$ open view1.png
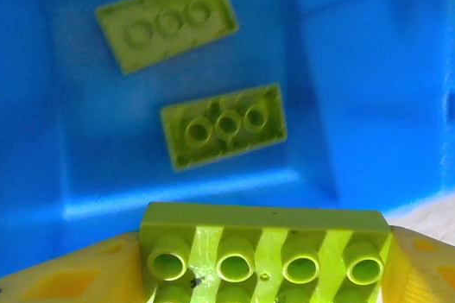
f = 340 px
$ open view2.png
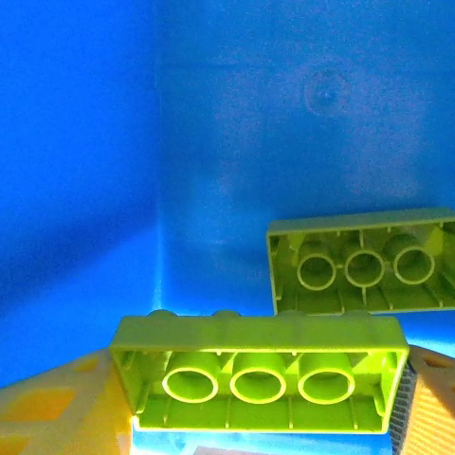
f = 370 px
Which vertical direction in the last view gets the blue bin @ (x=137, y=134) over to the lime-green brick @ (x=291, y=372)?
down
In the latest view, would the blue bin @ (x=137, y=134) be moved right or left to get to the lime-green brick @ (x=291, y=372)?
right
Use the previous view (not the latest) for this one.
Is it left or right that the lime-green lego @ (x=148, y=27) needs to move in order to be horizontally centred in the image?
right
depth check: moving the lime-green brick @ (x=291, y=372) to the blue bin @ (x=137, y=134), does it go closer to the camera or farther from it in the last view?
farther
